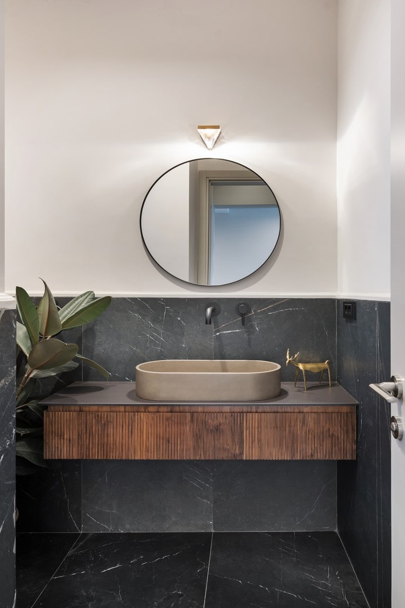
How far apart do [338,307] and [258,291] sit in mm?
420

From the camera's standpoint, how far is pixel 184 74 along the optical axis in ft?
8.44

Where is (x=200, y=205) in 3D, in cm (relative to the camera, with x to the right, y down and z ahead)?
(-1, -52, 259)

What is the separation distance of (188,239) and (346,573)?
171 centimetres

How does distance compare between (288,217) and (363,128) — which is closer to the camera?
(363,128)

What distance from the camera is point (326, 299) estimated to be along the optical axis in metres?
2.58

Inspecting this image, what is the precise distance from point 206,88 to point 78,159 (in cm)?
78

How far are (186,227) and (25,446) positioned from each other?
4.30ft

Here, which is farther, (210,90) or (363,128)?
(210,90)

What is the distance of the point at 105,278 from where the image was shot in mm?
2634

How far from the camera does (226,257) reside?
2583 millimetres

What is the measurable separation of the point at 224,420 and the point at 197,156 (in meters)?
1.38

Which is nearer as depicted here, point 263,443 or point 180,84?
point 263,443

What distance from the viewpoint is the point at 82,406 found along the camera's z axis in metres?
2.17

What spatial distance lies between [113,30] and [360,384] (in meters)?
2.20

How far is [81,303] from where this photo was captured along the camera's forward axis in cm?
239

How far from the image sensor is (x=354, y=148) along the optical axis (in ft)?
7.31

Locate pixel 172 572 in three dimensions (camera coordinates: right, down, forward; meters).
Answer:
(-0.13, 1.16, 2.19)

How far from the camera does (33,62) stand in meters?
2.59

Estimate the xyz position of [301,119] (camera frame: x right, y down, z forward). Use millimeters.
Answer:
(531, -987, 2573)

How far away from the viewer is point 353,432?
2.14 metres
